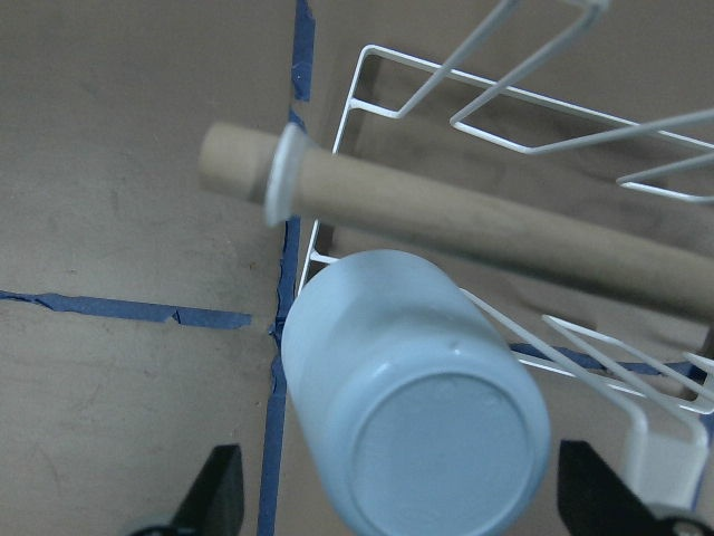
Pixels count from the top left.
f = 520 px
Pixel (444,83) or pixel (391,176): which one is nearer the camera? pixel (391,176)
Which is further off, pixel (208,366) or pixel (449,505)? pixel (208,366)
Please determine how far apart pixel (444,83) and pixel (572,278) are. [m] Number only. 0.185
